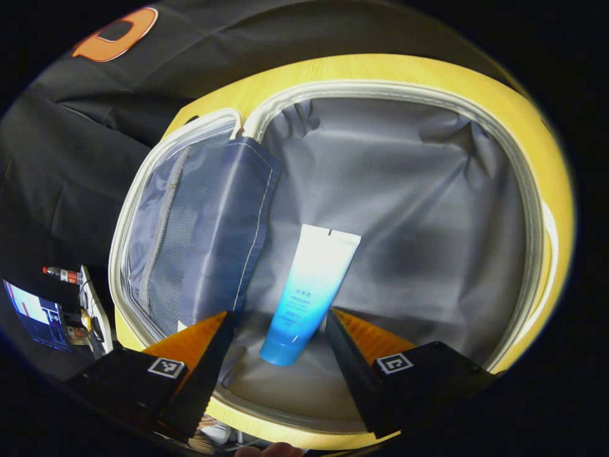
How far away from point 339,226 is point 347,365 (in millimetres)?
109

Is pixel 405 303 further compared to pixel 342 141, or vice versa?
pixel 342 141

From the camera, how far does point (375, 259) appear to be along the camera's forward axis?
0.445ft

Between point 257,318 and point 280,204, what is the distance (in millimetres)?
99

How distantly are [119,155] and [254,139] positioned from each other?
2.341 ft

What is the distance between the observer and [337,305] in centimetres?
13.5

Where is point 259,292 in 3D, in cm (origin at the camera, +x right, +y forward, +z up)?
(-3.1, 13.6, -5.3)

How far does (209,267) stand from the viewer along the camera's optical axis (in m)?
0.102

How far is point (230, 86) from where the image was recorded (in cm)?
33.6

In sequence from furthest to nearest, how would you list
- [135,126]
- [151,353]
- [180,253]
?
1. [135,126]
2. [180,253]
3. [151,353]

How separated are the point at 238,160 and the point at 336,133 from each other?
0.337 feet

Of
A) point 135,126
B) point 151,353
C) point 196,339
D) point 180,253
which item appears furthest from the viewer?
point 135,126

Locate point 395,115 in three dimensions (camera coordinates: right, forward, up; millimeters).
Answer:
(81, 134, 108)

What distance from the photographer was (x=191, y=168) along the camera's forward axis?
178 millimetres

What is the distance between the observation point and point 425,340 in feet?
0.331

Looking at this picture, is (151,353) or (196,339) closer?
(151,353)

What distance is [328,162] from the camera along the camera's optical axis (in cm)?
16.5

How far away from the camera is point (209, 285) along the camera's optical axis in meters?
0.102

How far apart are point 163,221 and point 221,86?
421mm

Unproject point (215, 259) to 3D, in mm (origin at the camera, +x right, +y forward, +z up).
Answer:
(-50, 104, -20)

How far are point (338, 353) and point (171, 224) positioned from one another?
7.53 inches

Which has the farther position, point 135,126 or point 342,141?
point 135,126

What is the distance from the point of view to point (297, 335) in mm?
123
